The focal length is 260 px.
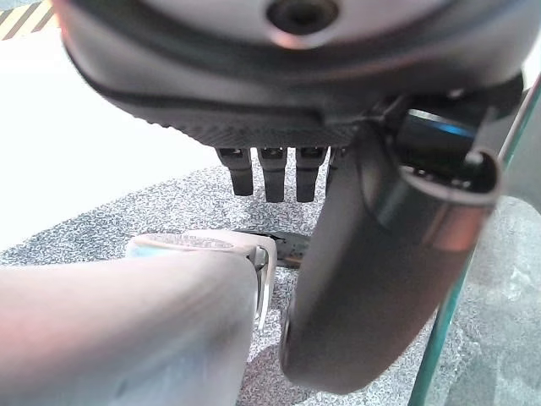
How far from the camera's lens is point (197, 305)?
0.273 feet

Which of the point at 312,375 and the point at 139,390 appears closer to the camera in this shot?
the point at 139,390

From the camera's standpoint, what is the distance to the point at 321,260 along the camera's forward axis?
0.072m

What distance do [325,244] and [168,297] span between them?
47 millimetres

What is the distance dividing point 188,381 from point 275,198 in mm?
146

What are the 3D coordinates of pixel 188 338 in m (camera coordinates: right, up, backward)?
(-0.027, -0.036, -0.073)

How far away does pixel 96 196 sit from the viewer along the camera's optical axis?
1.546 ft

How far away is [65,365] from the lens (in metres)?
0.063

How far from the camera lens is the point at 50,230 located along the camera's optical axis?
45.3cm

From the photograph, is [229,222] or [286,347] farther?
[229,222]

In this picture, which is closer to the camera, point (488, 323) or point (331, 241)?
point (331, 241)

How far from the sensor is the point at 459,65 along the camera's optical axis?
0.046m

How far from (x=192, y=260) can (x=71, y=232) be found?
0.487 metres

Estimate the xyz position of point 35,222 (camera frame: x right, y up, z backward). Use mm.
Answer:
(-444, -16, -453)

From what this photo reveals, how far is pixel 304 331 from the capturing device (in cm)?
8.1

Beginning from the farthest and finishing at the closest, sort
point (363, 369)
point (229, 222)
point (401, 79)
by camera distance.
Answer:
point (229, 222) > point (363, 369) > point (401, 79)

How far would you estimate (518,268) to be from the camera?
526mm

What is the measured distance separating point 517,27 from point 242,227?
0.462m

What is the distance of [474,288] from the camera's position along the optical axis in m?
0.516

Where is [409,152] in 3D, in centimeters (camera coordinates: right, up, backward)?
(2.7, 1.3, -5.3)

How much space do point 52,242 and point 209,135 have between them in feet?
1.774

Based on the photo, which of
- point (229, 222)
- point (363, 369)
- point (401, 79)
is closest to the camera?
point (401, 79)

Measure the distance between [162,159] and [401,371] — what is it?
0.602m
